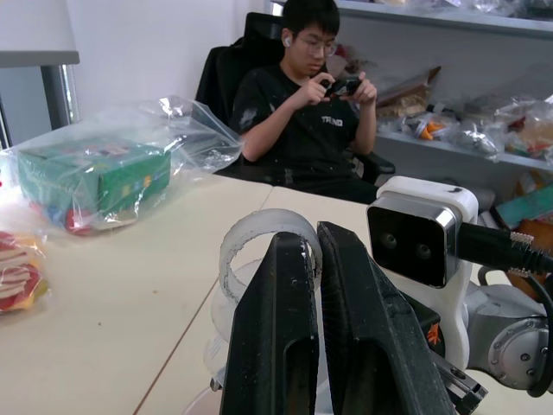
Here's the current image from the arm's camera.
- Give me the depth of the surface at (20, 154). Tell me briefly.
- The camera is 43.7 centimetres from the surface at (20, 154).
- Which is more close to camera, the surface at (202, 143) or the surface at (287, 305)? Tell me briefly.
- the surface at (287, 305)
- Give the depth of the surface at (301, 265) relative to the camera. Tell me briefly.
- Estimated at 7.4 centimetres.
